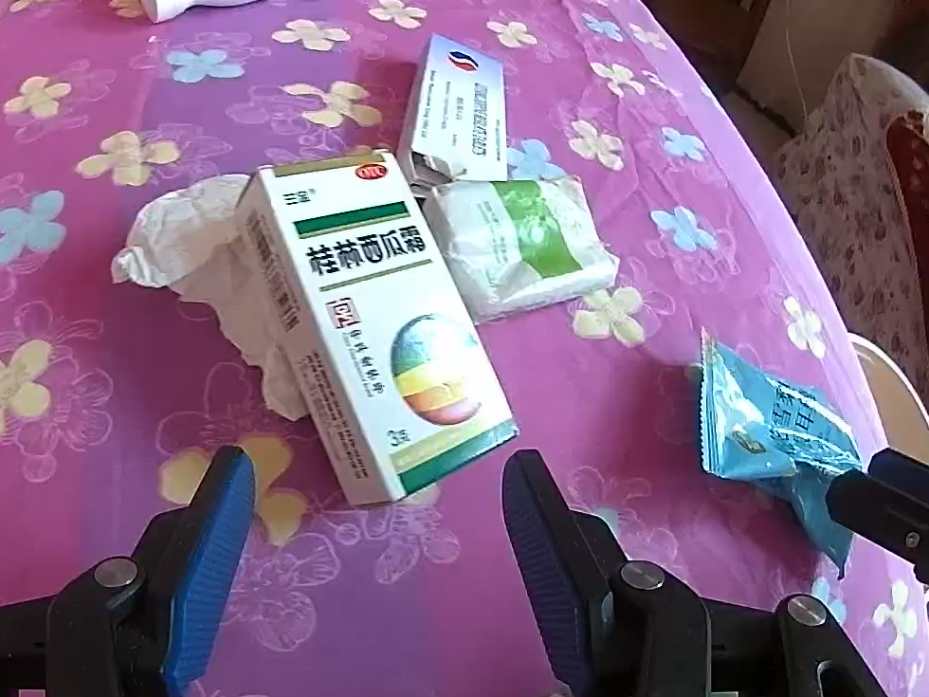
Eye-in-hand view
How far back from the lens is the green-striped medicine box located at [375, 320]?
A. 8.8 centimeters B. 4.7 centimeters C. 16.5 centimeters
C
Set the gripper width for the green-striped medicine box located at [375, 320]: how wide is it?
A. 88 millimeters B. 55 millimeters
B
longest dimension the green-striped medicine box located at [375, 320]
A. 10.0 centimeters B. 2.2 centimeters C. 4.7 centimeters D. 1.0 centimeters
A
